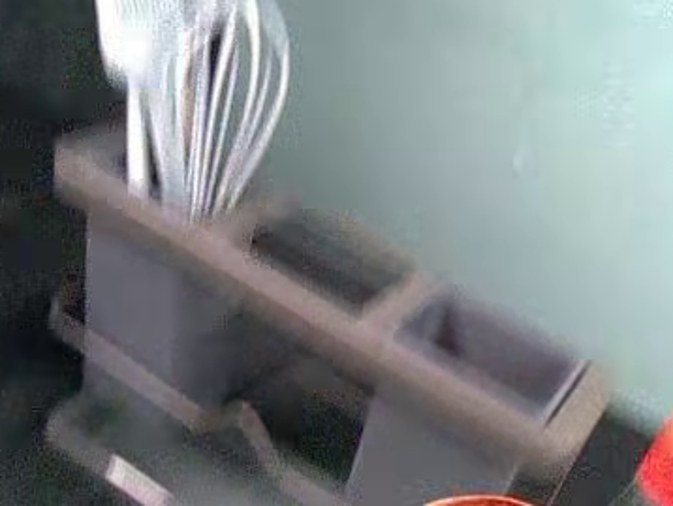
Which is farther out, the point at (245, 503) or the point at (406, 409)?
point at (245, 503)
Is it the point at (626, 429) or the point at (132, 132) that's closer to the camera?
point at (132, 132)
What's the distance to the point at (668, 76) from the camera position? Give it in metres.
0.692
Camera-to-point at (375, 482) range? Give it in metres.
0.285
